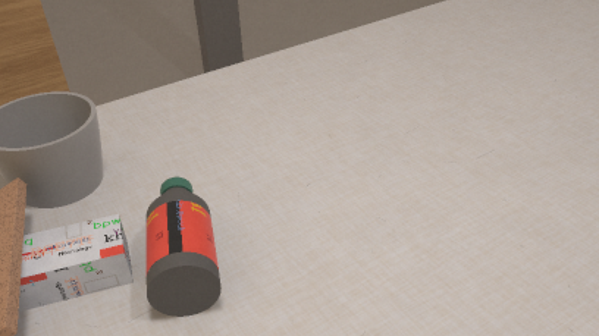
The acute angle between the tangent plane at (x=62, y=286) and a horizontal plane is 90 deg.
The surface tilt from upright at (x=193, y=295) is 0 deg.
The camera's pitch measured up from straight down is 54 deg.
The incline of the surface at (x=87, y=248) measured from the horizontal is 0 deg.
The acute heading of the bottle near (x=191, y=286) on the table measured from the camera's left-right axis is 77 deg.
